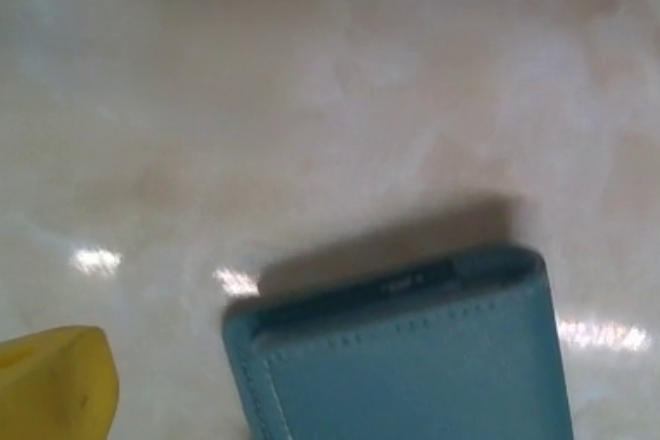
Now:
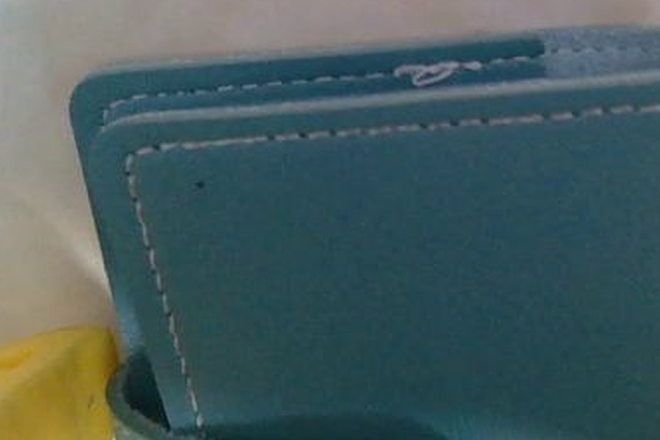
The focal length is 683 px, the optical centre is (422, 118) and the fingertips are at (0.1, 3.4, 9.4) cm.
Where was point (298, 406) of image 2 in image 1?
out of view
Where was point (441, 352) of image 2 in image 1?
[424, 435]
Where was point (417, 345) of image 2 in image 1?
[412, 433]
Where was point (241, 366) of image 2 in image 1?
out of view
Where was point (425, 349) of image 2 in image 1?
[416, 434]
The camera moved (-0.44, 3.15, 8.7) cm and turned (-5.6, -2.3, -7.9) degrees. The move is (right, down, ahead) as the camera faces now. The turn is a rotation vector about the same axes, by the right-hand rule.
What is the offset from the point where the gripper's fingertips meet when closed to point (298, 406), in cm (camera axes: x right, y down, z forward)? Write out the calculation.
Same point in image 1: out of view, so can't triangulate
Estimated depth ≈ 7.9 cm
Right of the camera = (x - centre x) · depth / focal length = (298 - 422) · 7.9 / 683 = -1.4 cm
Down from the camera = (y - centre y) · depth / focal length = (406 - 118) · 7.9 / 683 = 3.3 cm
Offset = (right, down, depth) - fingertips = (-1.4, 3.3, 7.9) - (0.1, 3.4, 9.4) = (-1.5, -0.1, -1.5) cm
Would the fingertips close on that exact spot? yes
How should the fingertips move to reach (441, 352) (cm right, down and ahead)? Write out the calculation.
Same point in image 1: (424, 435)
Lens distortion: small
Corrected for the turn = (424, 435) rotated by (5.6, 2.3, 7.9) degrees = (413, 357)
Disparity in x = 413 - 441 = -28 px
Pixels from centre = 413 - 422 = -9 px
Depth = (focal length · move right - pixels from centre · move ahead) / disparity = (683 · (-0.44) - (-9) · 8.7) / (-28) = (-300.52 - (-78.3)) / (-28) = -222.22 / (-28) = 7.9 cm
Right of the camera = (x - centre x) · depth / focal length = (441 - 422) · 7.9 / 683 = 0.2 cm
Down from the camera = (y - centre y) · depth / focal length = (352 - 118) · 7.9 / 683 = 2.7 cm
Offset = (right, down, depth) - fingertips = (0.2, 2.7, 7.9) - (0.1, 3.4, 9.4) = (0.1, -0.7, -1.5) cm
Would the fingertips close on that exact spot? maybe
